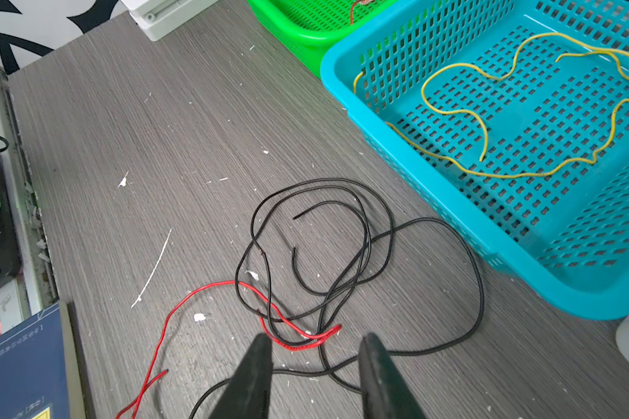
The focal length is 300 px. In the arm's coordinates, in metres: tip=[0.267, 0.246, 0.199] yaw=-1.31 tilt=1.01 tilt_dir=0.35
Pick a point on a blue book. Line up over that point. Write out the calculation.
Blue book: at (9, 393)
Where the gripper would land: (350, 360)
Gap right in the picture: about -0.295 m
Gap up in the picture: about -0.027 m
Picture right, in the arm's axes = (cos(yaw), sin(yaw)) = (cos(-1.31), sin(-1.31)) = (0.258, -0.966)
Picture up, in the arm's axes = (-sin(yaw), cos(yaw)) = (0.966, 0.258)
Move = gap right * picture right + gap up * picture up = -0.295 * (0.258, -0.966) + (-0.027) * (0.966, 0.258) = (-0.102, 0.278) m
New position = tip + move = (0.267, 0.246) + (-0.102, 0.278) = (0.165, 0.524) m
Distance to move = sqrt((-0.102)^2 + 0.278^2) = 0.296 m
Lined up before moving (within 0.02 m)? 0.296 >= 0.02, so no
